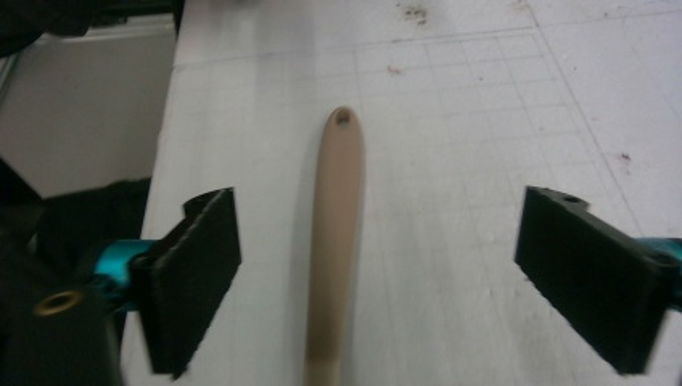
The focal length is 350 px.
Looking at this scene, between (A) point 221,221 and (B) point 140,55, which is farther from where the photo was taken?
(B) point 140,55

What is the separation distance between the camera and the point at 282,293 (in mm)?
164

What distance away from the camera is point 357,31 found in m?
0.240

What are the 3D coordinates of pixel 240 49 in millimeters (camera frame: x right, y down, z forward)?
(-69, -98, 239)

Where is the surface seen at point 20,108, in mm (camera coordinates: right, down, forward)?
(-1028, -269, 1114)

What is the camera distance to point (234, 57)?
23.6 centimetres

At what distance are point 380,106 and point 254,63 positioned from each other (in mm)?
91

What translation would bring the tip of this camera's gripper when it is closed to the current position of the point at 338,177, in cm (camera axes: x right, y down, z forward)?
(-1.0, -1.4, 7.1)

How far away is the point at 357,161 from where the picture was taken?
18.8 centimetres

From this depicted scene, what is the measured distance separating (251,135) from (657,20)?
0.272 meters

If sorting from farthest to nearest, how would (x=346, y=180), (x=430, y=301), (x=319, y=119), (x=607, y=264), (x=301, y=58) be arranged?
(x=301, y=58), (x=319, y=119), (x=346, y=180), (x=430, y=301), (x=607, y=264)

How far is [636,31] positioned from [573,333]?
0.203 m

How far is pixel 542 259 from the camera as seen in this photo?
8.8cm

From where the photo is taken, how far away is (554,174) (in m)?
0.183

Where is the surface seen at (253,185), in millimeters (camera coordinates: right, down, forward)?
(-48, -4, 191)

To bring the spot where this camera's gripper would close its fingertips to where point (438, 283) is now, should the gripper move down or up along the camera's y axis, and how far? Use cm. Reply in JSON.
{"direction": "down", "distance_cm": 3.6}

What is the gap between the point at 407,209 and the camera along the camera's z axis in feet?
0.588

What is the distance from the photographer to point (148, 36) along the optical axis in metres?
1.230

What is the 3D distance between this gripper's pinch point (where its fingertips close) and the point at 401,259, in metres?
0.065

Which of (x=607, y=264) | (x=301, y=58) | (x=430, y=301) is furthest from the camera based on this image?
(x=301, y=58)

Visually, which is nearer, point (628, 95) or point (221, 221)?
point (221, 221)

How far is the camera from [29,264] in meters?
0.224

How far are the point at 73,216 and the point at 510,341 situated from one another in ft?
0.937

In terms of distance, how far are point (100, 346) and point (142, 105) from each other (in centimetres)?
121.8

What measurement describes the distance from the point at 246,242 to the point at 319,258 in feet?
0.128

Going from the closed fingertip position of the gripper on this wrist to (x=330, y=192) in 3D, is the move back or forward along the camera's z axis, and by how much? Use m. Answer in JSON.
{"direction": "forward", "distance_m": 0.068}
